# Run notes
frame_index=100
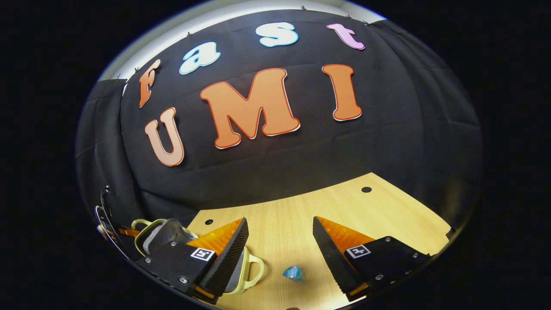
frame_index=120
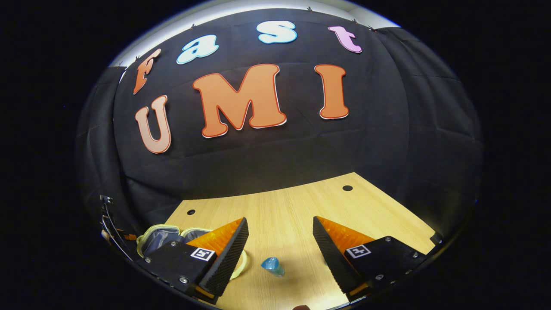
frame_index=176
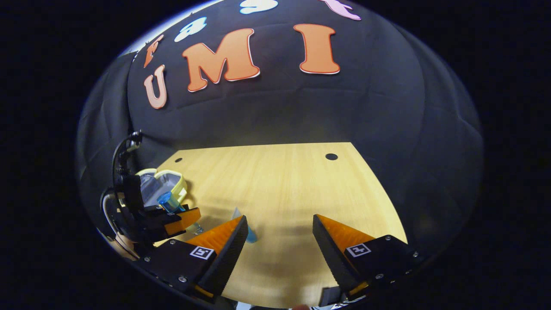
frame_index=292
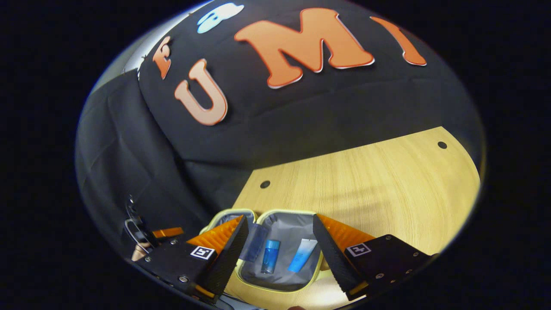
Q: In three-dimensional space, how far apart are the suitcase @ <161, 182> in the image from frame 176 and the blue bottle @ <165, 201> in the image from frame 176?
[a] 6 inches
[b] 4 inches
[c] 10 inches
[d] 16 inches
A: d
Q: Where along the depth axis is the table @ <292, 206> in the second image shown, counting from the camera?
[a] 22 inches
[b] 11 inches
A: a
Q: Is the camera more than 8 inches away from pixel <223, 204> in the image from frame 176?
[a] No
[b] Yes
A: b
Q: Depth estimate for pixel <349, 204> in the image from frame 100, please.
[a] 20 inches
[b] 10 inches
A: a
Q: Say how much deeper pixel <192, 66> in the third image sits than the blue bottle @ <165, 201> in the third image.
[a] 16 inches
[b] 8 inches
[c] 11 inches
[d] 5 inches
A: b
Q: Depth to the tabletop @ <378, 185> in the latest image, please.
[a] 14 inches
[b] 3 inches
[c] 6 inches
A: a
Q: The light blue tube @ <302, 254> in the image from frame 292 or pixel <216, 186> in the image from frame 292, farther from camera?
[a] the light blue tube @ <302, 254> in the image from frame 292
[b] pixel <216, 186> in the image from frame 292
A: b
